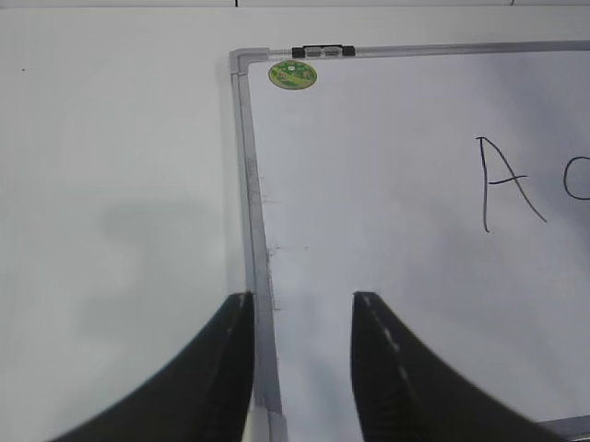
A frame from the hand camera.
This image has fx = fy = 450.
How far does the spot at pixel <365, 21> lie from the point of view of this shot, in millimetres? ~599 mm.
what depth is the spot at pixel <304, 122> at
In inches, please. ~18.6 in.
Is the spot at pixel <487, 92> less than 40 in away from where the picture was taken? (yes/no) Yes.
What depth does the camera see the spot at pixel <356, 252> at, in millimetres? ~373 mm.
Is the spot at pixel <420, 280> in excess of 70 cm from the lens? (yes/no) No.
